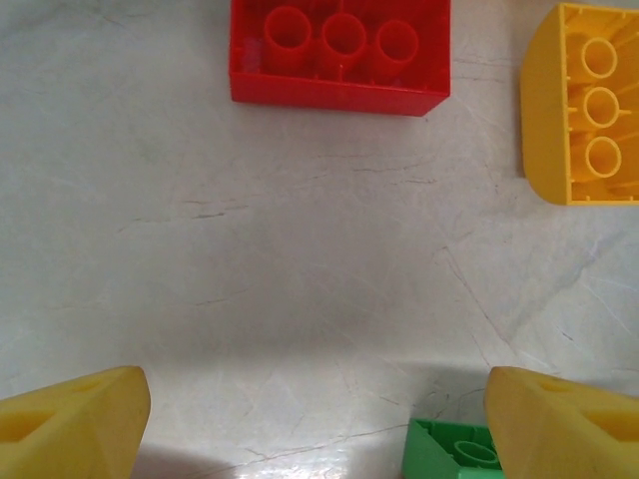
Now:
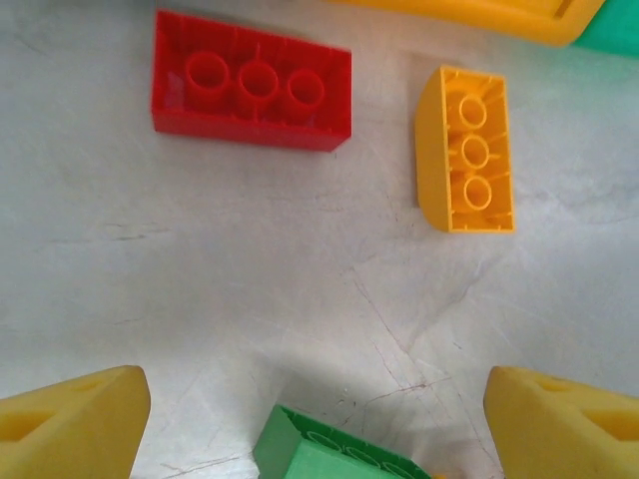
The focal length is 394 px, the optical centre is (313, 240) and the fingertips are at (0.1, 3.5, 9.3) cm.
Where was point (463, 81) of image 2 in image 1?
[587, 20]
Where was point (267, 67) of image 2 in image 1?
[353, 19]
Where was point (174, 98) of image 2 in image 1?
[251, 65]
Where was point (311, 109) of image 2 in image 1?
[402, 65]
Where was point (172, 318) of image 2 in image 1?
[253, 300]
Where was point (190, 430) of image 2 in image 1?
[273, 416]
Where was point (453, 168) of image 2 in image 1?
[573, 128]
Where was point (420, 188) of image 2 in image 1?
[526, 154]
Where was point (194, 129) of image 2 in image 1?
[273, 96]
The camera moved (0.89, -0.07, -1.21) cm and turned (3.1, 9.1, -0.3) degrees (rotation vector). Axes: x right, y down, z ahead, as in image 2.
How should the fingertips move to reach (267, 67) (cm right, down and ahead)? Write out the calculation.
Same point in image 1: (353, 19)
Lens distortion: small
Without the rotation = (353, 19) rotated by (-3.1, -9.1, 0.3) degrees = (291, 47)
Shift in x = 291 - 267 = 24 px
Pixels from centre = 291 - 313 = -22 px
Depth = (focal length × move right - pixels from centre × move ahead) / shift = (394 × 0.89 - (-22) × (-1.21)) / 24 = (350.66 - 26.62) / 24 = 324.04 / 24 = 13.5 cm
Right of the camera = (x - centre x) × depth / focal length = (267 - 313) × 13.5 / 394 = -1.6 cm
Down from the camera = (y - centre y) × depth / focal length = (67 - 240) × 13.5 / 394 = -5.9 cm
From the fingertips = (right, down, depth) - fingertips = (-1.6, -5.9, 13.5) - (0.1, 3.5, 9.3) = (-1.7, -9.4, 4.2) cm
Between the fingers? no
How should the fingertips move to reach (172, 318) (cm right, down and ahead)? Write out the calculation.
Same point in image 1: (253, 300)
Lens distortion: small, but the shift is too small to rely on once the turn is undone
Depth by eye ≈ 13.2 cm
Right of the camera = (x - centre x) × depth / focal length = (172 - 313) × 13.2 / 394 = -4.7 cm
Down from the camera = (y - centre y) × depth / focal length = (318 - 240) × 13.2 / 394 = 2.6 cm
From the fingertips = (right, down, depth) - fingertips = (-4.7, 2.6, 13.2) - (0.1, 3.5, 9.3) = (-4.8, -0.9, 3.9) cm
Between the fingers? no
